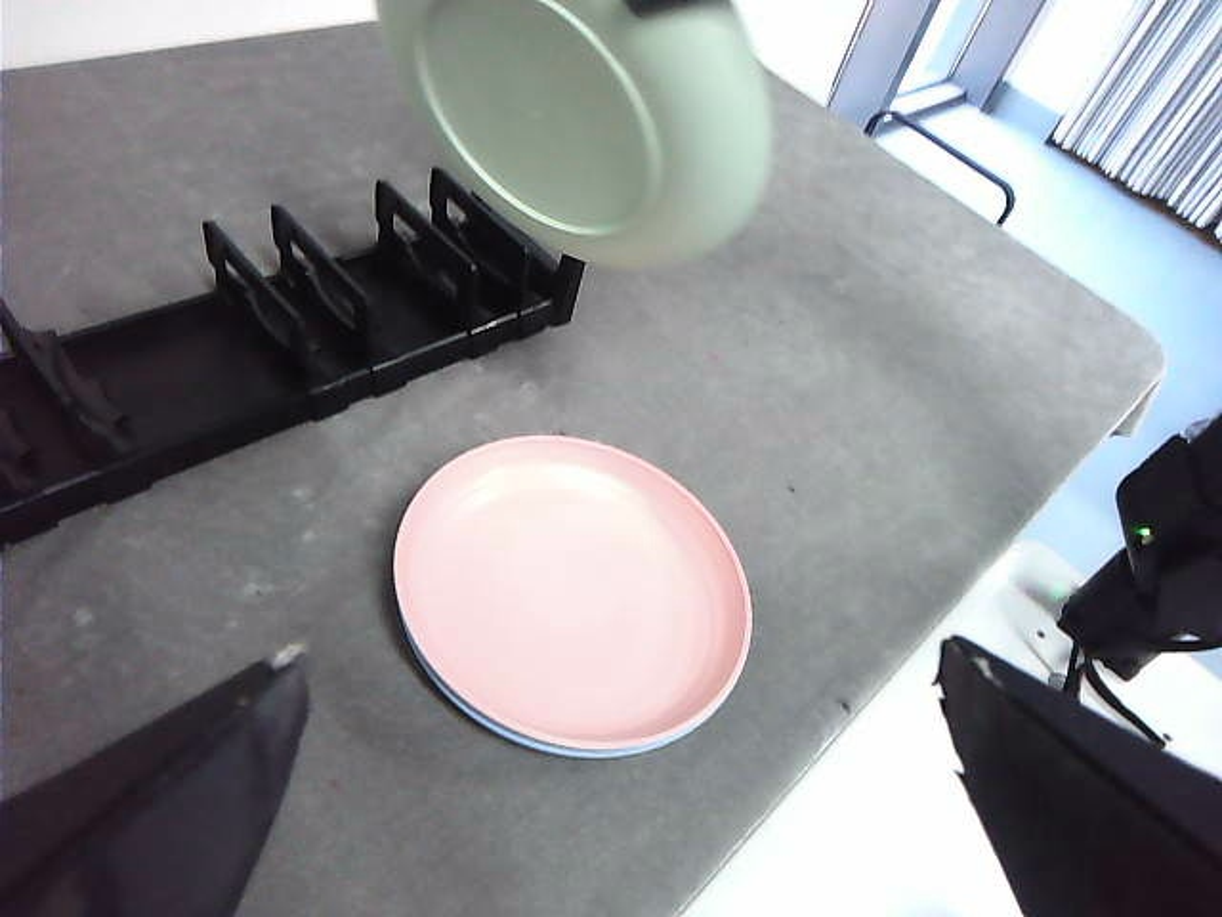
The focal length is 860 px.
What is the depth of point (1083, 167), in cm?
332.9
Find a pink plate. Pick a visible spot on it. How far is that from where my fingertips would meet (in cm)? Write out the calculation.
Where the fingertips would meet: pixel (632, 666), depth ≈ 12.3 cm
Pink plate: pixel (575, 600), depth ≈ 49.4 cm
Forward = object depth − fingertip depth = 49.4 − 12.3 = 37.1 cm
Right of the fingertips ≈ -3.0 cm
Down from the fingertips ≈ 5.1 cm
Distance = √(forward² + right² + down²) = √(37.1² + (-3.0)² + 5.1²) = 37.6 cm
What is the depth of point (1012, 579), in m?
0.61
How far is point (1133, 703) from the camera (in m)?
0.56
